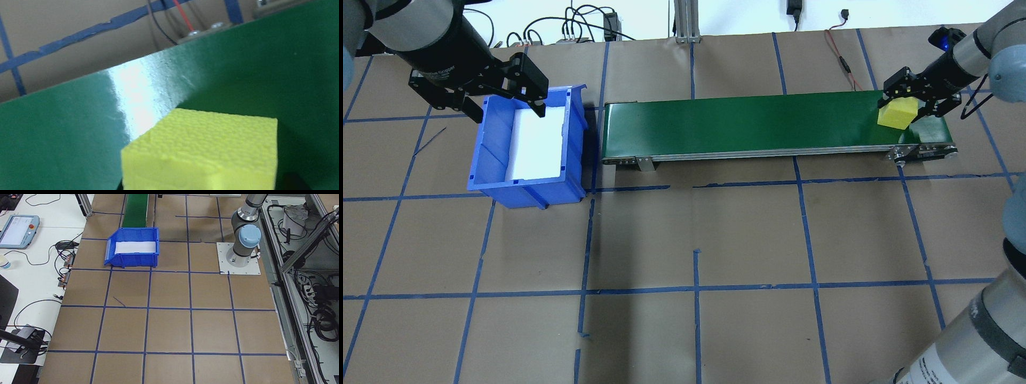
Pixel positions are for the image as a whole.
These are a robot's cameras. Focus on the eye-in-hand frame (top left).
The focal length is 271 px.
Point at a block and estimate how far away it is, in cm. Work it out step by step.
Pixel: (202, 166)
Endpoints: (122, 166), (277, 166)
Size in the image = 277 − 122 = 155 px
Real size ≈ 6.3 cm
Distance = focal length × real size / size in the image = 271 × 6.3 / 155 = 11.0 cm
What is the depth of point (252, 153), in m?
0.112
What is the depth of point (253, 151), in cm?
11.3
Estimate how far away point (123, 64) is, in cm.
16.4
